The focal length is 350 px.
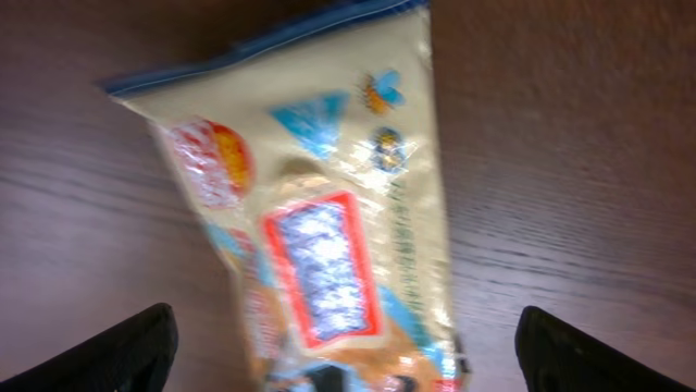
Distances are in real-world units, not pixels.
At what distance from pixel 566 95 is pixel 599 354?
132mm

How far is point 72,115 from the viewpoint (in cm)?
18.4

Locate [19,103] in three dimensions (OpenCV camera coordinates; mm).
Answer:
(-171, -48, 184)

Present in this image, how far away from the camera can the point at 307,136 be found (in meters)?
0.140

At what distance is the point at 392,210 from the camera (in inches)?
6.06

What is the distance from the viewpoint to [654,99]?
158 millimetres

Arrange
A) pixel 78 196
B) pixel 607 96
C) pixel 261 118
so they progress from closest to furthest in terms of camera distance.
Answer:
pixel 261 118
pixel 607 96
pixel 78 196

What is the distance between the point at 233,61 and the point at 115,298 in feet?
0.588

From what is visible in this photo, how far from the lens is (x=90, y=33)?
167 millimetres

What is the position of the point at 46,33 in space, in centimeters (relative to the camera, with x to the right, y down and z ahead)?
(-14.4, -7.8, 16.9)

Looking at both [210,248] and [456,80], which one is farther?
[210,248]

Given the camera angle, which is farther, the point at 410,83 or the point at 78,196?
the point at 78,196

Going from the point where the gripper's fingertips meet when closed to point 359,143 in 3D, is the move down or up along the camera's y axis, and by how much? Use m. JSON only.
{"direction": "up", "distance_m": 0.055}

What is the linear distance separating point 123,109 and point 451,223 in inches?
7.17

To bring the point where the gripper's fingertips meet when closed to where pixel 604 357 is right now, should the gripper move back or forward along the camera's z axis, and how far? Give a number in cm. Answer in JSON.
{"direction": "back", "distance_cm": 2.9}

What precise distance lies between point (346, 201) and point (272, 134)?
4.1 cm

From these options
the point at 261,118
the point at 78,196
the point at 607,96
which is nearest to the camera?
the point at 261,118

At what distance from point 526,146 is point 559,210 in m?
0.041

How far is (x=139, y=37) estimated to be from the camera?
0.166 m

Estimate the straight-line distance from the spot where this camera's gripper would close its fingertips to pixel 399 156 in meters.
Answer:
0.076

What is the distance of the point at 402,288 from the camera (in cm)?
16.7

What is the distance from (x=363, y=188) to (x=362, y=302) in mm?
58

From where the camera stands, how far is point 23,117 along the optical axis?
0.187 meters

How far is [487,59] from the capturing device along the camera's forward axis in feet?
0.517

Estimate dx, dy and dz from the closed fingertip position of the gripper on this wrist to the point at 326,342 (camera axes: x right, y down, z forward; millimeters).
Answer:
(-9, 41, 85)

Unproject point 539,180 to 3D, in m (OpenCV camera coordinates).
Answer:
(0.098, -0.007, 0.177)

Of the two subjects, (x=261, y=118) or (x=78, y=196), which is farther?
(x=78, y=196)
